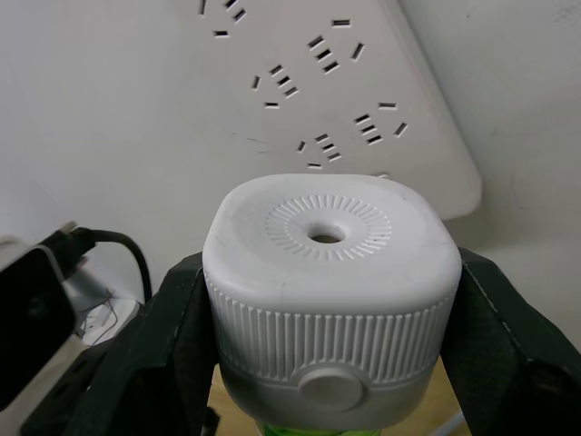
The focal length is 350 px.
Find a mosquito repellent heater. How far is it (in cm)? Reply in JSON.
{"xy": [331, 272], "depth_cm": 6.8}
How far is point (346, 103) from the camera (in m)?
0.166
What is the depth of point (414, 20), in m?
0.154
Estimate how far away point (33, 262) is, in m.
0.119
